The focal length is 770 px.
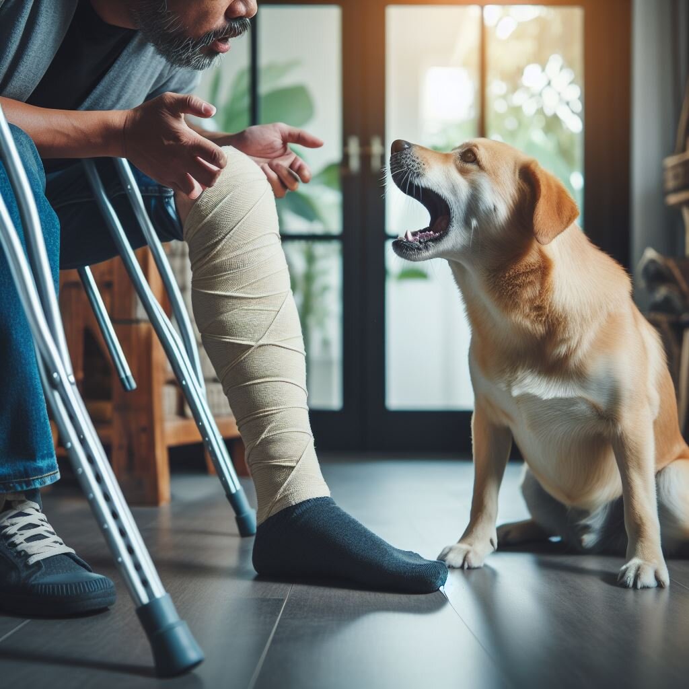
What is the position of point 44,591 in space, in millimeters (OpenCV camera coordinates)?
(-342, 281, 875)

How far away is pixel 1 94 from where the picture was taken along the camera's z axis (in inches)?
44.0

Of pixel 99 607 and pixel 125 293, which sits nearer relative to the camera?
pixel 99 607

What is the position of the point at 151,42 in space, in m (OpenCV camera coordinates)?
(-0.33, -0.51, 1.30)

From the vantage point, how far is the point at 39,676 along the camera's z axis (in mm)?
698

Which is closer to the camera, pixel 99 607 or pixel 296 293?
pixel 99 607

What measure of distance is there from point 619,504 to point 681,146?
1847mm

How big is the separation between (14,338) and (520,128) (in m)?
2.64

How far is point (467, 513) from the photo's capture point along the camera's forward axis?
170 cm

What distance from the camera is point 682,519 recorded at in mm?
1236

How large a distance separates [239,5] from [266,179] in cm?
34

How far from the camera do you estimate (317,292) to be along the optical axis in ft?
10.3

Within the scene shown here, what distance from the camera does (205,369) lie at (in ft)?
7.86

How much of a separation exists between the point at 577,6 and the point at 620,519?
248 cm

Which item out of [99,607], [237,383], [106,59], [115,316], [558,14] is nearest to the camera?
[99,607]

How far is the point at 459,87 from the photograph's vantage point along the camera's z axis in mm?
3102

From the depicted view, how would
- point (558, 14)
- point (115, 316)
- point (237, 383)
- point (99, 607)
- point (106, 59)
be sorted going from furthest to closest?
point (558, 14) > point (115, 316) > point (106, 59) > point (237, 383) > point (99, 607)

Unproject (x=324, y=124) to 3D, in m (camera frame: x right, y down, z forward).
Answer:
(-0.08, -0.90, 3.15)

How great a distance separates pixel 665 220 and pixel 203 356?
1.86 metres

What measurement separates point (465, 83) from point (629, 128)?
68cm

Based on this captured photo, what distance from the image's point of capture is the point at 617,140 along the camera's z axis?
10.1ft

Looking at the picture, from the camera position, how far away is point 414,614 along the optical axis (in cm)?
91

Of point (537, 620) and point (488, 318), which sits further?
point (488, 318)
